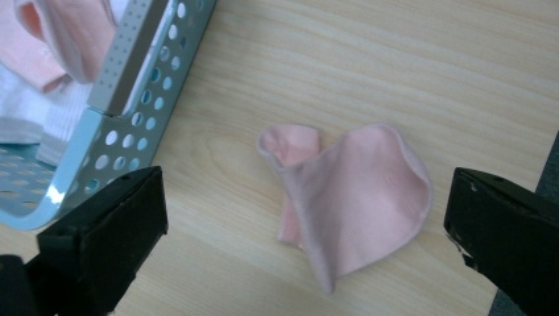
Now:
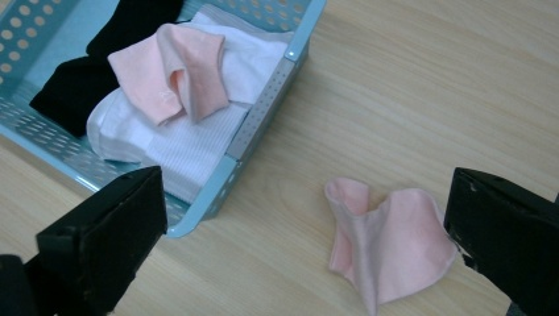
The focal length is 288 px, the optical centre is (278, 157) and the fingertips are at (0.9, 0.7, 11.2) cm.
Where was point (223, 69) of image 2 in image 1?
[112, 3]
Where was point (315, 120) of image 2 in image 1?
[245, 57]
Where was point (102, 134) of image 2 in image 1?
out of view
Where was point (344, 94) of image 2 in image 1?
[279, 18]
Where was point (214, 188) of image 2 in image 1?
[77, 157]
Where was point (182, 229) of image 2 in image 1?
[34, 221]
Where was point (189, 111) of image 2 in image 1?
[65, 66]
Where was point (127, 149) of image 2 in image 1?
[23, 128]
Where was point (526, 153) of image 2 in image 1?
[522, 57]
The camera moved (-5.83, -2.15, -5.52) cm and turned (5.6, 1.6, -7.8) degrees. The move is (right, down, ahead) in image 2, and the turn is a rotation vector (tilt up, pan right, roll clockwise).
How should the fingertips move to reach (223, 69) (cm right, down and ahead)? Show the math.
Same point in image 1: (112, 3)
Lens distortion: small
With the camera's turn undone = (112, 3) rotated by (-5.6, -1.6, 7.8) degrees = (130, 15)
Parallax in x = 130 − 223 = -93 px
Pixels from centre = 130 − 278 = -148 px
Depth = (focal length × move right − pixels from centre × move ahead) ÷ parallax = (288 × (-5.83) − (-148) × (-5.52)) ÷ (-93) = (-1679.04 − 816.96) ÷ (-93) = -2496 ÷ (-93) = 26.8 cm
Right of the camera = (x − centre x) × depth ÷ focal length = (223 − 278) × 26.8 ÷ 288 = -5.1 cm
Down from the camera = (y − centre y) × depth ÷ focal length = (69 − 157) × 26.8 ÷ 288 = -8.2 cm
From the fingertips = (right, down, depth) − fingertips = (-5.1, -8.2, 26.8) − (0.9, 0.7, 11.2) = (-6.0, -8.9, 15.6) cm
Is that point where the fingertips would close? no
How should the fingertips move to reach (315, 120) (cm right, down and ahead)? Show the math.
Same point in image 1: (245, 57)
Lens distortion: small
With the camera's turn undone = (245, 57) rotated by (-5.6, -1.6, 7.8) degrees = (250, 83)
Parallax in x = 250 − 315 = -65 px
Pixels from centre = 250 − 278 = -28 px
Depth = (focal length × move right − pixels from centre × move ahead) ÷ parallax = (288 × (-5.83) − (-28) × (-5.52)) ÷ (-65) = (-1679.04 − 154.56) ÷ (-65) = -1833.6 ÷ (-65) = 28.2 cm
Right of the camera = (x − centre x) × depth ÷ focal length = (315 − 278) × 28.2 ÷ 288 = 3.6 cm
Down from the camera = (y − centre y) × depth ÷ focal length = (120 − 157) × 28.2 ÷ 288 = -3.6 cm
From the fingertips = (right, down, depth) − fingertips = (3.6, -3.6, 28.2) − (0.9, 0.7, 11.2) = (2.7, -4.3, 17.0) cm
Is that point where the fingertips would close? no
